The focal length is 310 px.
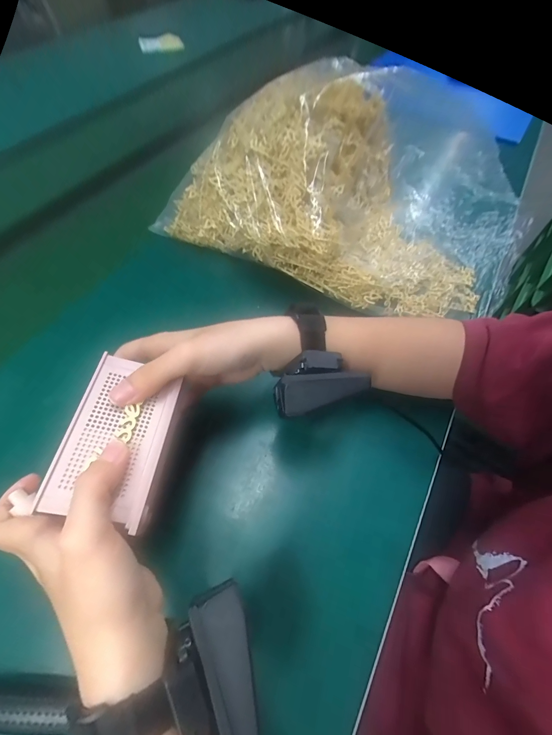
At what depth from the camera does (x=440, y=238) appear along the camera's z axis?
45.5cm

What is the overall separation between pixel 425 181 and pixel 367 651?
24.81 inches

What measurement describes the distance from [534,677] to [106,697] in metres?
0.221

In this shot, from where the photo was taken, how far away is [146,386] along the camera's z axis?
197 millimetres

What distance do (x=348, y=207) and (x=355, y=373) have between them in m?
0.274

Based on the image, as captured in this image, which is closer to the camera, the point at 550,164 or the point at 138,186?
the point at 550,164

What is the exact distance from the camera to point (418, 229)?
47.0 centimetres

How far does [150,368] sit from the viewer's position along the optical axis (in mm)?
198

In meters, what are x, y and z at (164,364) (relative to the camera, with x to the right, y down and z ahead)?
(-0.072, -0.002, 0.198)

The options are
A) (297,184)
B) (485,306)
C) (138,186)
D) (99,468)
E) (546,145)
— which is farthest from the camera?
(138,186)

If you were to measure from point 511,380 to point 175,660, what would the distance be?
0.942ft

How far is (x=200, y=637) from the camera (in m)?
0.153

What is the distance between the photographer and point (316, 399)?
21.7 centimetres

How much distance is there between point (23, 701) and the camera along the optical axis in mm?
197

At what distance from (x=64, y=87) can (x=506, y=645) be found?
161.2 centimetres

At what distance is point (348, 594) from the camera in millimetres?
253

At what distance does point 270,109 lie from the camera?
0.347m

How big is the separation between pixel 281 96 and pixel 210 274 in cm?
22.6

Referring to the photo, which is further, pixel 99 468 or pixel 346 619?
pixel 346 619

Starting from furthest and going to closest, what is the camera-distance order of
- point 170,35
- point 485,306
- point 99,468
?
point 170,35, point 485,306, point 99,468

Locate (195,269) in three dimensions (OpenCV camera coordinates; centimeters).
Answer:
(-12.0, -14.6, 46.1)

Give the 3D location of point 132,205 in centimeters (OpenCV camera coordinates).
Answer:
(-64.5, -72.8, 138.1)

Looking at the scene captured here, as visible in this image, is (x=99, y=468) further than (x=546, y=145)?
No
